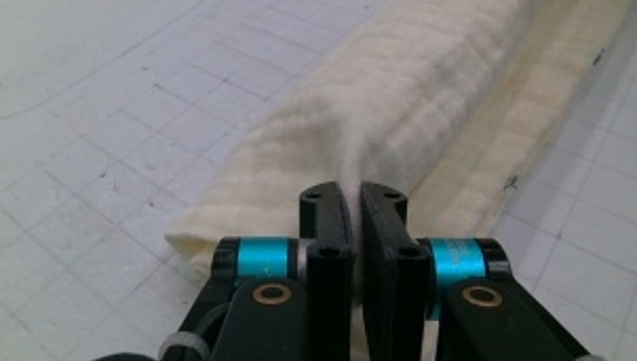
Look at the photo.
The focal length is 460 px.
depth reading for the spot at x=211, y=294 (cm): 8
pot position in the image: not found
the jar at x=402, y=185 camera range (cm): not found
